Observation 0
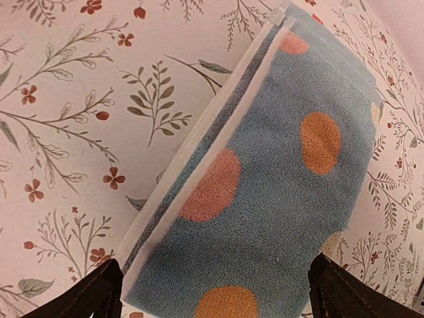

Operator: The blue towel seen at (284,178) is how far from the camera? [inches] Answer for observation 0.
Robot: 5.4 inches.
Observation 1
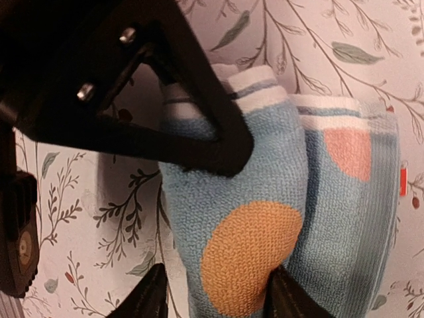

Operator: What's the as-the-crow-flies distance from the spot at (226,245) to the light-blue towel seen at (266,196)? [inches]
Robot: 0.9 inches.
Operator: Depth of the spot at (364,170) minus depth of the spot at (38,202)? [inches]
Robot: -1.9 inches.
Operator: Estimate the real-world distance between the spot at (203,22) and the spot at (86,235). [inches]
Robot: 6.2 inches.
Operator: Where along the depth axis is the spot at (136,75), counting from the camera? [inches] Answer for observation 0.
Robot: 5.2 inches.
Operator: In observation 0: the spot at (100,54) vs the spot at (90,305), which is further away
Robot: The spot at (100,54).
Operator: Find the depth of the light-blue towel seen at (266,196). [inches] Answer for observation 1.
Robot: 3.2 inches.
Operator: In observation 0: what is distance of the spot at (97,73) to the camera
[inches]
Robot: 4.9 inches.
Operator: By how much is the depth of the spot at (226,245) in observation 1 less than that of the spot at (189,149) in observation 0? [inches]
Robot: 2.1 inches.
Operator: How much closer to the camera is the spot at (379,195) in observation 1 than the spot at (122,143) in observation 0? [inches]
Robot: 1.5 inches.
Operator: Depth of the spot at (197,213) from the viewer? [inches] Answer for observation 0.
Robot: 4.7 inches.
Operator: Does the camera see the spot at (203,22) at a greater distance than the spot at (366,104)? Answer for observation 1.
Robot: Yes.
